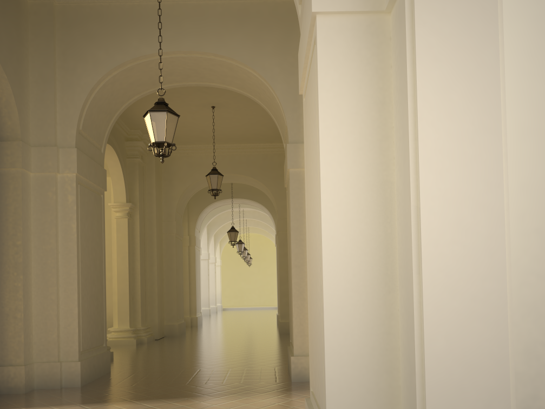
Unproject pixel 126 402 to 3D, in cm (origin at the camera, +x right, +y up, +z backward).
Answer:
(-206, -277, -634)

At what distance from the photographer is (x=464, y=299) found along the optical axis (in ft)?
9.90

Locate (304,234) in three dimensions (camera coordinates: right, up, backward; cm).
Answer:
(54, -51, -800)

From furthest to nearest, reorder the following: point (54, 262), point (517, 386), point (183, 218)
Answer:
1. point (183, 218)
2. point (54, 262)
3. point (517, 386)

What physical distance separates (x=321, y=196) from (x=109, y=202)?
19.3 meters

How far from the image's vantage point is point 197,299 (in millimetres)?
20812

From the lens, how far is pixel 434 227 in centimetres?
310

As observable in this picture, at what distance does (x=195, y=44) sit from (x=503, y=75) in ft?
20.5

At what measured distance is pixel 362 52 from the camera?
3.73m

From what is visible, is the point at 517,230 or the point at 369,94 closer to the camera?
the point at 369,94

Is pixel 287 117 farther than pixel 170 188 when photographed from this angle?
No

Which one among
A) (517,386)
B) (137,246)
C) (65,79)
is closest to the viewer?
(517,386)

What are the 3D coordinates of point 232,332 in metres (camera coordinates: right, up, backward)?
(-1.48, -4.69, -16.99)

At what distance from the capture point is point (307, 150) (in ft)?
15.2

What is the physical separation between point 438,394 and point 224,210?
942 inches

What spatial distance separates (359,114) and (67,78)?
6.48m

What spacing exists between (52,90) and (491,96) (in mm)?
7273

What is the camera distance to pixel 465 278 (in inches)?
120

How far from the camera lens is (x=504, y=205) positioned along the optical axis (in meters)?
3.17

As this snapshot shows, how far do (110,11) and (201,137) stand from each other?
7561mm

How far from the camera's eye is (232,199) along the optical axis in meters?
21.6

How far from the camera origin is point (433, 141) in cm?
320

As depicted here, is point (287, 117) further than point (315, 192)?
Yes
